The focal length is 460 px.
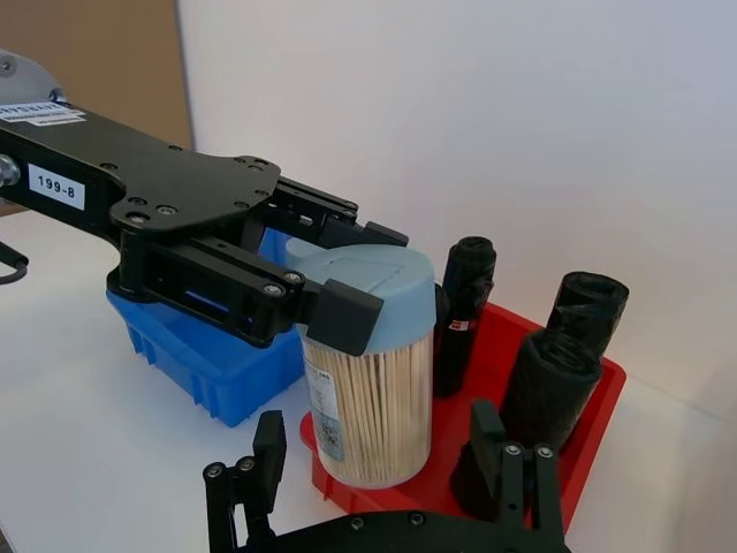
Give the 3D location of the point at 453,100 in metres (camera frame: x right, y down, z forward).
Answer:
(0.095, -0.194, 0.497)

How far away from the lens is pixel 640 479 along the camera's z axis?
1.266 feet

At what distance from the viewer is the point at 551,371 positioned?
0.256 metres

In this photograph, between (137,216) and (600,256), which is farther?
(600,256)

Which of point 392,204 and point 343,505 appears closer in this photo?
point 343,505

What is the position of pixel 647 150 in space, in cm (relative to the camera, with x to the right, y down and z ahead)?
(25.1, -11.3, 40.1)

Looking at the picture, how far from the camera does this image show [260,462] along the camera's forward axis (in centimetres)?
14.4

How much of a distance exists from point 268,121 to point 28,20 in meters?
0.328

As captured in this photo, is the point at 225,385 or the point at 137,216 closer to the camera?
the point at 137,216

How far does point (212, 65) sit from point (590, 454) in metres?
0.748

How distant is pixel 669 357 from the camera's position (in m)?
0.462

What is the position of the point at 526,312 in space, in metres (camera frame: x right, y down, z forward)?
(0.194, 0.043, 0.549)

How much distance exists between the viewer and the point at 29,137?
14.3 centimetres

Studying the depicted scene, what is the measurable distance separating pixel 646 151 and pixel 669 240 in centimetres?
8.6

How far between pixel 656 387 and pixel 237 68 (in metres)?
0.708

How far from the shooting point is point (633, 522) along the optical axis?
0.354 m

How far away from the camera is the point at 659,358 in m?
0.469

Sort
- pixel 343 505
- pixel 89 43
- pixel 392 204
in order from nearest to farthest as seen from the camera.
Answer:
pixel 343 505, pixel 392 204, pixel 89 43

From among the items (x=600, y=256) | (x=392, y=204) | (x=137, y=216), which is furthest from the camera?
(x=392, y=204)

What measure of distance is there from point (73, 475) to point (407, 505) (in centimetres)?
26.1

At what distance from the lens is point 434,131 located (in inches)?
20.76

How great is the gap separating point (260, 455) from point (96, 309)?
44.3cm

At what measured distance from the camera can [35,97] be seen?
0.175m
